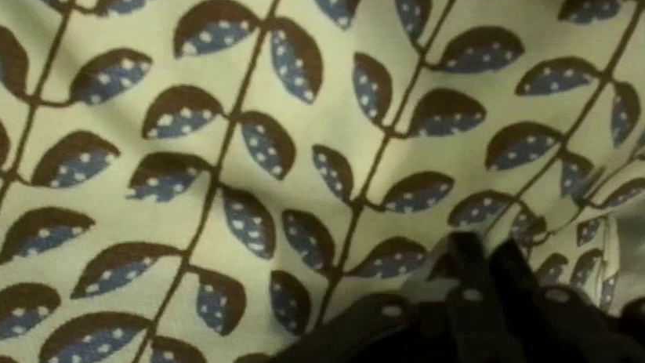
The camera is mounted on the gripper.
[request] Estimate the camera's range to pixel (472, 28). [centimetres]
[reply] 15.9 centimetres.
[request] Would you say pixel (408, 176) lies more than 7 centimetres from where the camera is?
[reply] Yes.
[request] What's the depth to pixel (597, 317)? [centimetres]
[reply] 11.4 centimetres.
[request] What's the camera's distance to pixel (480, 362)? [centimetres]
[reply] 9.3 centimetres.
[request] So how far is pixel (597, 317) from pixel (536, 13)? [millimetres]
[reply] 87 millimetres.
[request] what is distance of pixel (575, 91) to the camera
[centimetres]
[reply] 16.4 centimetres.
